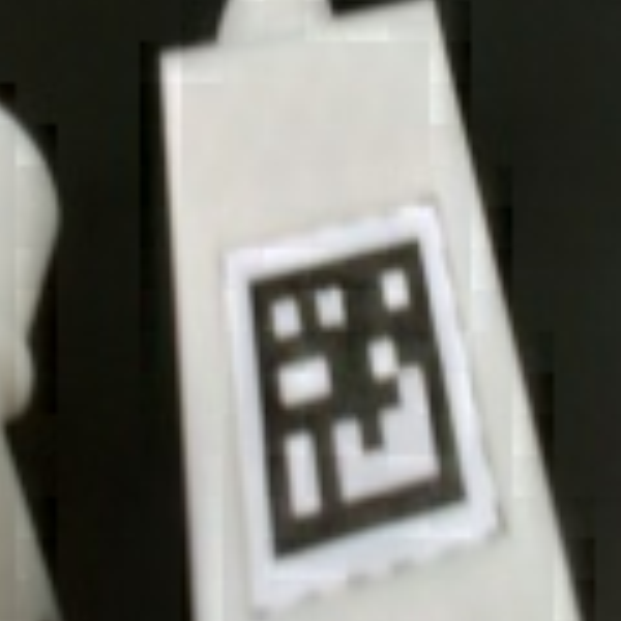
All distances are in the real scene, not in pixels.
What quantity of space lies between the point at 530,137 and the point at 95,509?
3.16 inches

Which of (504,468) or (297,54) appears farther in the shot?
(297,54)

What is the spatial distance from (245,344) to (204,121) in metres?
0.019

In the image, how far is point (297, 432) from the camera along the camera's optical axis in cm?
7.9

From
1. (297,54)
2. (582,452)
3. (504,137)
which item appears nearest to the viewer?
(297,54)

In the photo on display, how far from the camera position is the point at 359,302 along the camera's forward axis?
3.34 inches

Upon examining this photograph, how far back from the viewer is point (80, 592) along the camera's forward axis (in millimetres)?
114

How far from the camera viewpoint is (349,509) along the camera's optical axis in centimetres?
7.6

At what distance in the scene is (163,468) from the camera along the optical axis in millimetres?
121

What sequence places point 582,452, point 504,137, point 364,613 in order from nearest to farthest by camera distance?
1. point 364,613
2. point 582,452
3. point 504,137

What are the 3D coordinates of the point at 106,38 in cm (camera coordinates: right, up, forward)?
(-3.7, 2.8, 15.2)

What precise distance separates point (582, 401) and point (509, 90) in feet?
0.126

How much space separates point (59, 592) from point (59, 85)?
57mm

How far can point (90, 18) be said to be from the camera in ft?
0.505

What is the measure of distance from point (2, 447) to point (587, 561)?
0.077 meters

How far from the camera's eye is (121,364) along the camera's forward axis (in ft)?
0.417

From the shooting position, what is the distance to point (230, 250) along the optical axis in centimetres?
8.8

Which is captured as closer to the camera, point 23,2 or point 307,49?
point 307,49

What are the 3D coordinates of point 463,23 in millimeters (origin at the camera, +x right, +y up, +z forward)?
(29, 31, 152)

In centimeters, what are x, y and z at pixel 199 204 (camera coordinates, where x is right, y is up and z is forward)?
(-1.2, 0.7, 9.0)

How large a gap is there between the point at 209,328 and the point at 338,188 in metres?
0.017

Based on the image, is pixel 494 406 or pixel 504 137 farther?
pixel 504 137

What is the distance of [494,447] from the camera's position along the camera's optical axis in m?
0.078
